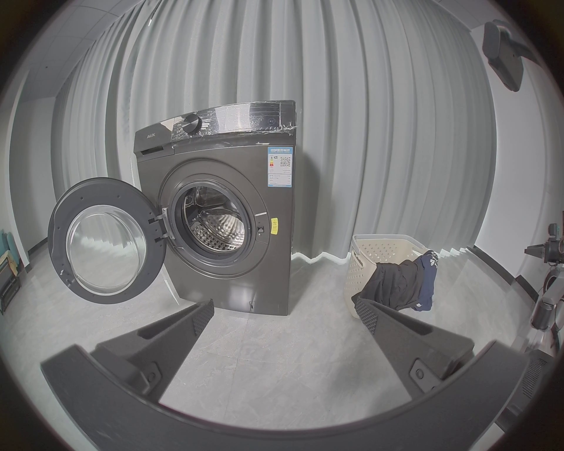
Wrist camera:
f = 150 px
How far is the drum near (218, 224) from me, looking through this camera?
~0.81 m
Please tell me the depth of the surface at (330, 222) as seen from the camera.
~1.08 m
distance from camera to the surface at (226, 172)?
~0.42 m
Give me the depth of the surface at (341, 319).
~0.64 m
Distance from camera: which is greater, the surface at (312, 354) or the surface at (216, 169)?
The surface at (312, 354)
